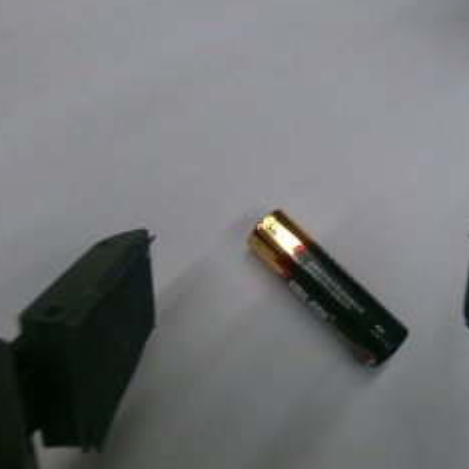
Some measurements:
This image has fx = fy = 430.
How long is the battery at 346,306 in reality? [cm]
Looks like 5.1 centimeters.

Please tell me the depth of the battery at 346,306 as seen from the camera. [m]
The camera is 0.117 meters from the battery at 346,306.

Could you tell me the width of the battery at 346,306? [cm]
roughly 1.3 centimeters

